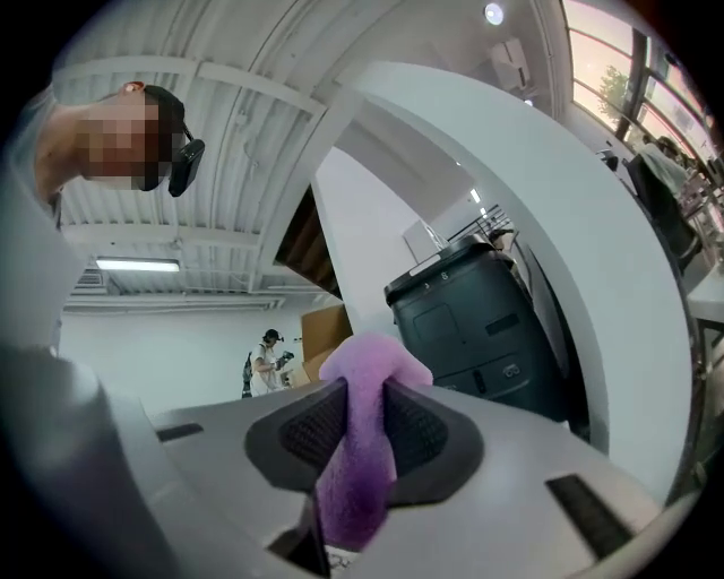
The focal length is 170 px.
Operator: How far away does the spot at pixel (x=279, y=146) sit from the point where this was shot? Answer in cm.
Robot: 121 centimetres
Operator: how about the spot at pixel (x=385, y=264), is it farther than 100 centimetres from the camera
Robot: Yes
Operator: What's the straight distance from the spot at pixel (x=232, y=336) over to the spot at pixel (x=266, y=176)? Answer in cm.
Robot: 283 centimetres
